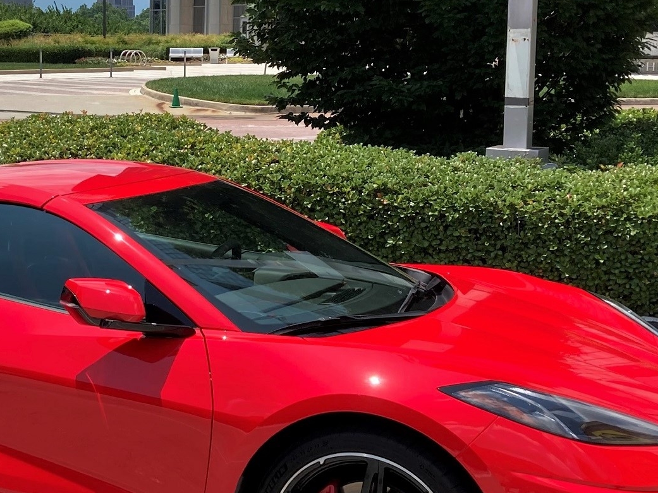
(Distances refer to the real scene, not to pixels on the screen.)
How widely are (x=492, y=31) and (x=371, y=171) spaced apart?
2.87 meters

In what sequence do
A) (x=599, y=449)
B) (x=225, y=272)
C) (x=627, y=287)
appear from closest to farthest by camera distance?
(x=599, y=449) → (x=225, y=272) → (x=627, y=287)

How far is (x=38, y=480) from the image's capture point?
3.64 metres

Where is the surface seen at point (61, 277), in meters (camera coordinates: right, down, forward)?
(-0.88, 0.11, 3.75)

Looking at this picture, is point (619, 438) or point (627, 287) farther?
point (627, 287)

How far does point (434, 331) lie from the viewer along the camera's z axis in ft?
12.2

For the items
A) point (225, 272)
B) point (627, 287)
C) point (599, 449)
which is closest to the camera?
point (599, 449)

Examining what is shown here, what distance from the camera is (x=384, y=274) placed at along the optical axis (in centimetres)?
444

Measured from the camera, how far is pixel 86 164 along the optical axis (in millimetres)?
4448

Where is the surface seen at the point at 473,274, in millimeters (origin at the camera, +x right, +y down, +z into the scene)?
(570, 106, 4818)

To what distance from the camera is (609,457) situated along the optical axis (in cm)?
325

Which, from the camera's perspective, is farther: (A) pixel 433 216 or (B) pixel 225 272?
(A) pixel 433 216

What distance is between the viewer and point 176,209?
413 cm

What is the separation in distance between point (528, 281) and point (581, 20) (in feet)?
19.8

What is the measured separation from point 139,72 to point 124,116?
4254cm

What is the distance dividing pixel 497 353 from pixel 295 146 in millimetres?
4843

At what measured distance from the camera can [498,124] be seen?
35.7 ft

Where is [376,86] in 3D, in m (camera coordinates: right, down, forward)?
(0.42, -1.44, 10.42)

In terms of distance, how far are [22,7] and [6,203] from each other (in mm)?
75280

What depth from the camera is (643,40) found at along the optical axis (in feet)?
37.2

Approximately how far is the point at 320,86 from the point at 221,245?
22.8 ft

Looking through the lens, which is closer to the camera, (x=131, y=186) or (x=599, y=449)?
(x=599, y=449)

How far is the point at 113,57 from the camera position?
58.2 metres
